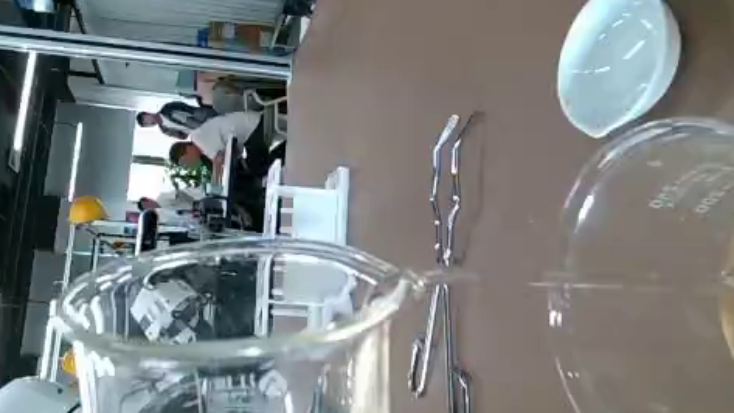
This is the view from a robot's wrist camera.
Query: More than 10 centimeters wide: is that true of the shallow white dish?
A. Yes
B. No
Result: B.
Query: How far back from the lens is the shallow white dish?
A. 26.5 centimeters
B. 15.5 centimeters
Result: A.
